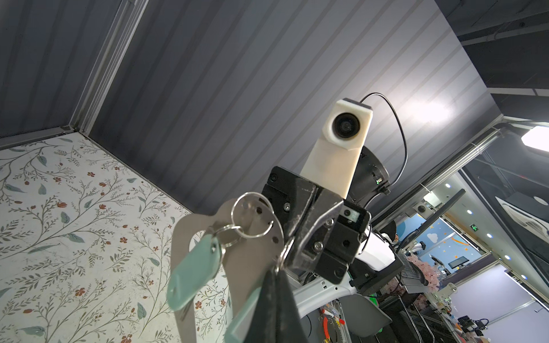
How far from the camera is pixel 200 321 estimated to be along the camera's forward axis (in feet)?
1.60

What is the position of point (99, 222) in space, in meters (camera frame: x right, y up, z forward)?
(-0.439, -0.118, 0.482)

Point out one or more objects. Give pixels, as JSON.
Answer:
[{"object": "small split ring", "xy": [282, 256]}, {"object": "larger split ring", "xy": [252, 215]}, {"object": "mint tag", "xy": [193, 273]}]

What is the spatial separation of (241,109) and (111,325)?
22.44 inches

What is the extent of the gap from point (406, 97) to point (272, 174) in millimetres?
614

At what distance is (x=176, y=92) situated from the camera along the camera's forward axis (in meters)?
0.61

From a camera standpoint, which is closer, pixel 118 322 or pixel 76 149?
pixel 118 322

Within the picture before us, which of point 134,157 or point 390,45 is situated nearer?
point 390,45

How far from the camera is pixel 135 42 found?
22.05 inches

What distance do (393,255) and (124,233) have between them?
2.145 ft

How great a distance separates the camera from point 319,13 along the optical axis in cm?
52.0

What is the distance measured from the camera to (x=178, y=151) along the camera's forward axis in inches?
26.72

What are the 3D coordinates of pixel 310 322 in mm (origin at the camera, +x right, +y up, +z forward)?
(141, -552, 752)

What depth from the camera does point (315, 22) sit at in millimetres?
527

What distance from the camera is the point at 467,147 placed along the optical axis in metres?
0.64

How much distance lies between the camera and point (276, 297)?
0.244ft

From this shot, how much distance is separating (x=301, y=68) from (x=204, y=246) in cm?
58.8
